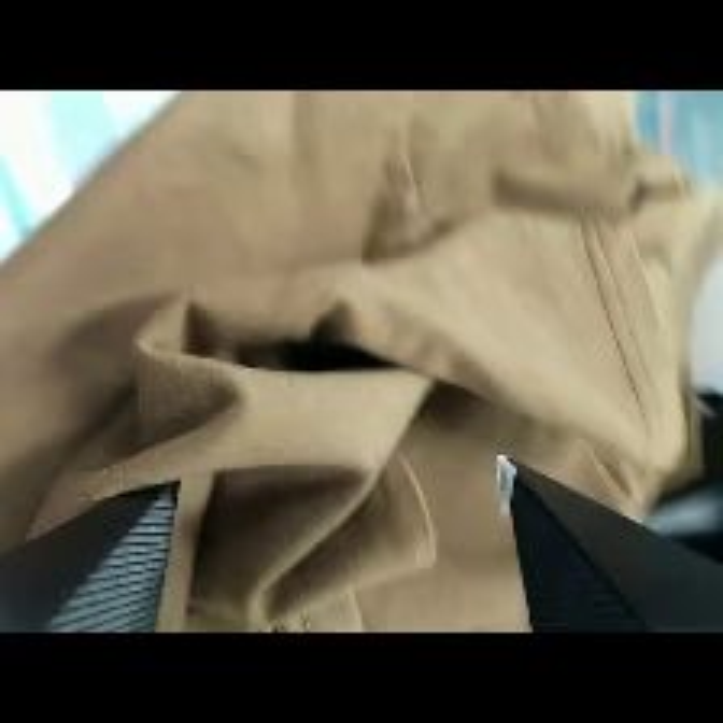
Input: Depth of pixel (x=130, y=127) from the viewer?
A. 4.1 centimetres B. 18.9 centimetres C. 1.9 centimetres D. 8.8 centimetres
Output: B
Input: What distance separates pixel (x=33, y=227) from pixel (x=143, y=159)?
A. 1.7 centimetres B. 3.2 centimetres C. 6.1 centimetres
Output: B
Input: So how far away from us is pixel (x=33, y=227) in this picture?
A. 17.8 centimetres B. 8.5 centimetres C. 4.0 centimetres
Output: A
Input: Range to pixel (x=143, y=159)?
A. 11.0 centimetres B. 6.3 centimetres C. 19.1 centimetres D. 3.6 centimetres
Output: C
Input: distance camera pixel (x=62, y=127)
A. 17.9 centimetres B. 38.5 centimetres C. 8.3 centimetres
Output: A
